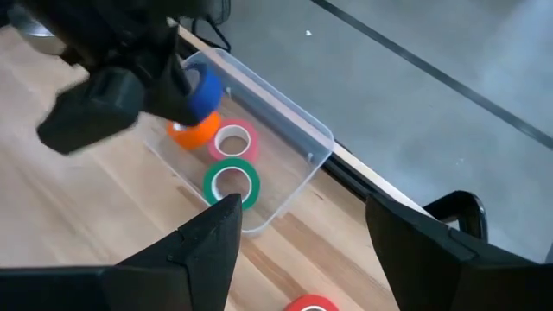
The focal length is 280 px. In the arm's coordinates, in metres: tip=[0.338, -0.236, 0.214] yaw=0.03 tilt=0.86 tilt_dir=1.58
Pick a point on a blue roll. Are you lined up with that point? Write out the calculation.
Blue roll: at (206, 95)
Spot straight below the gripper: (288, 271)
Offset right in the image ≈ -0.078 m
Offset up in the image ≈ 0.133 m
Image right, in the arm's axes = (cos(yaw), sin(yaw)) = (cos(0.03), sin(0.03)) = (1.000, 0.030)
Image up, in the arm's axes = (-sin(yaw), cos(yaw)) = (-0.030, 1.000)
Move = offset right × image right + offset up × image up = -0.078 × (1.000, 0.030) + 0.133 × (-0.030, 1.000) = (-0.082, 0.131) m
Target = tip + move = (0.338, -0.236) + (-0.082, 0.131) = (0.256, -0.105) m
Length of the move = √((-0.082)² + 0.131²) = 0.155 m
Lined up (within 0.02 m)? 0.155 ≥ 0.02, so no
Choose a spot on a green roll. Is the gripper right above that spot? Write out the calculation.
Green roll: at (233, 163)
Spot straight below the gripper: (288, 271)
Offset right in the image ≈ -0.060 m
Offset up in the image ≈ 0.102 m
Image right, in the arm's axes = (cos(yaw), sin(yaw)) = (cos(0.03), sin(0.03)) = (1.000, 0.030)
Image up, in the arm's axes = (-sin(yaw), cos(yaw)) = (-0.030, 1.000)
Move = offset right × image right + offset up × image up = -0.060 × (1.000, 0.030) + 0.102 × (-0.030, 1.000) = (-0.063, 0.100) m
Target = tip + move = (0.338, -0.236) + (-0.063, 0.100) = (0.275, -0.136) m
Length of the move = √((-0.063)² + 0.100²) = 0.118 m
Lined up (within 0.02 m)? 0.118 ≥ 0.02, so no
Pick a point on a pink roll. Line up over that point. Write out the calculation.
Pink roll: at (235, 128)
Spot straight below the gripper: (288, 271)
Offset right in the image ≈ -0.064 m
Offset up in the image ≈ 0.160 m
Image right, in the arm's axes = (cos(yaw), sin(yaw)) = (cos(0.03), sin(0.03)) = (1.000, 0.030)
Image up, in the arm's axes = (-sin(yaw), cos(yaw)) = (-0.030, 1.000)
Move = offset right × image right + offset up × image up = -0.064 × (1.000, 0.030) + 0.160 × (-0.030, 1.000) = (-0.069, 0.158) m
Target = tip + move = (0.338, -0.236) + (-0.069, 0.158) = (0.269, -0.078) m
Length of the move = √((-0.069)² + 0.158²) = 0.172 m
Lined up already (within 0.02 m)? 0.172 ≥ 0.02, so no
